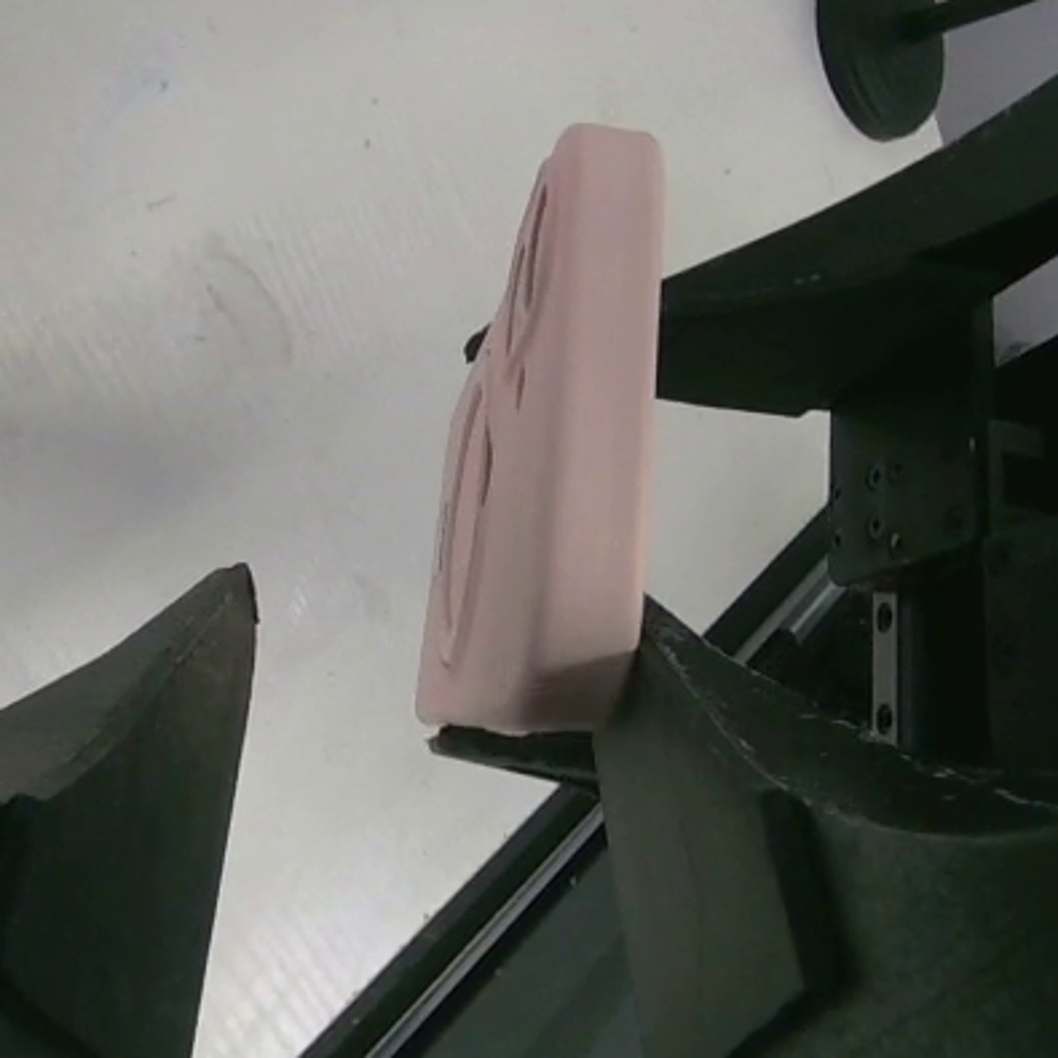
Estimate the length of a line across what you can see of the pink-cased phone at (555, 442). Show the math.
Real span ≈ 7.2 cm
Edge pixels: (519, 731), (596, 128)
Span in the image = √((596 - 519)² + (731 - 128)²) = 608 px
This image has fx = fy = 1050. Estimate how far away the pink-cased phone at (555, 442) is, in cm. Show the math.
Distance from the camera = focal length · real span / span in the image = 1050 · 7.2 / 608 = 12.4 cm
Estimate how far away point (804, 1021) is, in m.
0.07
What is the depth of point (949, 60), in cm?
66.3
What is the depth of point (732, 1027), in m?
0.07
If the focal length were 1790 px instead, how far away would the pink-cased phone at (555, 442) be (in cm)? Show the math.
Distance from the camera = focal length · real span / span in the image = 1790 · 7.2 / 608 = 21.2 cm
